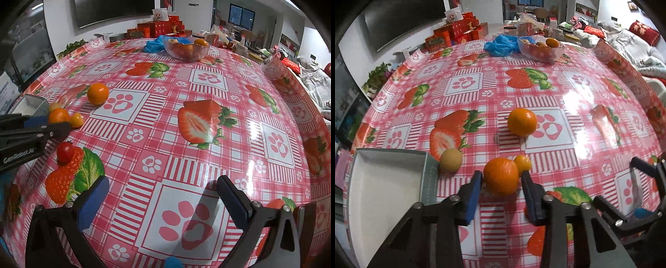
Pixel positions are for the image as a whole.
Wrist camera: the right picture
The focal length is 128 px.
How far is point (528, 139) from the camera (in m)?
0.16
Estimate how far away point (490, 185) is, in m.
0.10
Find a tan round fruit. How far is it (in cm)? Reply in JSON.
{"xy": [451, 159], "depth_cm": 12.9}
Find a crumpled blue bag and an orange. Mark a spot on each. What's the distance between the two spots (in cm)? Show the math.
Crumpled blue bag: pixel (500, 44), depth ≈ 27.3 cm
Orange: pixel (501, 175), depth ≈ 9.8 cm
Difference in the image plane ≈ 28.9 cm
Depth difference = 27.3 - 9.8 = 17.5 cm
Straight-line distance = sqrt(difference in the image plane^2 + depth difference^2) = sqrt(28.9^2 + 17.5^2) = 33.8 cm
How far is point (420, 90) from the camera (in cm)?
23.4
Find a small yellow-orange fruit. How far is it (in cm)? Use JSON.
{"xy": [522, 162], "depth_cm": 12.5}
